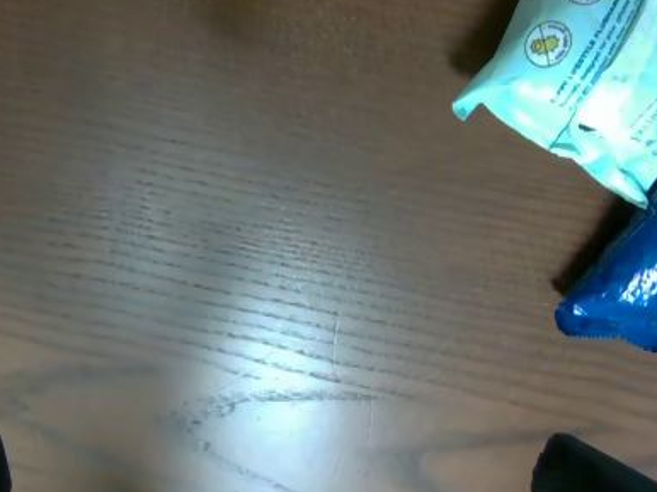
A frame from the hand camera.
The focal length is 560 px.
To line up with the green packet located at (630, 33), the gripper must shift right.
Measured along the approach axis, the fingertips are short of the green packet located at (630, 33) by 0.11 metres.
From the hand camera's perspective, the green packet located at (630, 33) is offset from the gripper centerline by 0.06 metres up.
